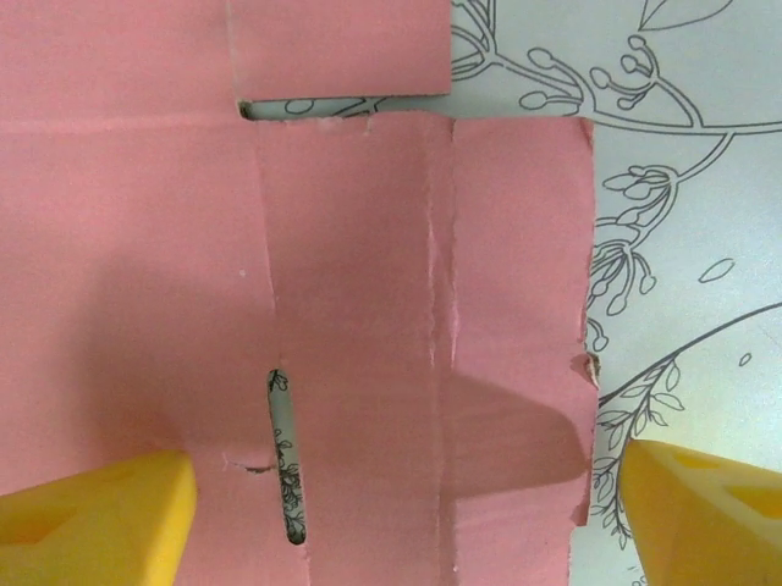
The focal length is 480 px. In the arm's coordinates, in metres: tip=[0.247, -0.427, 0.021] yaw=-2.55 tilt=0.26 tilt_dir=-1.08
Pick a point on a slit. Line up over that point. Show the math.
Slit: pixel (281, 405)
Spot straight below the gripper: (403, 459)
Offset right in the image ≈ -0.024 m
Offset up in the image ≈ 0.013 m
Image right, in the arm's axes = (cos(yaw), sin(yaw)) = (cos(-2.55), sin(-2.55)) = (-0.830, -0.558)
Image up, in the arm's axes = (-sin(yaw), cos(yaw)) = (0.558, -0.830)
Move = offset right * image right + offset up * image up = -0.024 * (-0.830, -0.558) + 0.013 * (0.558, -0.830) = (0.027, 0.003) m
Target = tip + move = (0.247, -0.427) + (0.027, 0.003) = (0.274, -0.424) m
Length of the move = sqrt(0.027^2 + 0.003^2) = 0.027 m
Already lined up (within 0.02 m)? 0.027 >= 0.02, so no
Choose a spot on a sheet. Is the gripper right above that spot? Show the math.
Sheet: pixel (675, 78)
Spot straight below the gripper: (403, 459)
Offset right in the image ≈ 0.047 m
Offset up in the image ≈ 0.071 m
Image right, in the arm's axes = (cos(yaw), sin(yaw)) = (cos(-2.55), sin(-2.55)) = (-0.830, -0.558)
Image up, in the arm's axes = (-sin(yaw), cos(yaw)) = (0.558, -0.830)
Move = offset right * image right + offset up * image up = 0.047 * (-0.830, -0.558) + 0.071 * (0.558, -0.830) = (0.001, -0.085) m
Target = tip + move = (0.247, -0.427) + (0.001, -0.085) = (0.248, -0.512) m
Length of the move = sqrt(0.001^2 + (-0.085)^2) = 0.085 m
Lined up (within 0.02 m)? 0.085 >= 0.02, so no
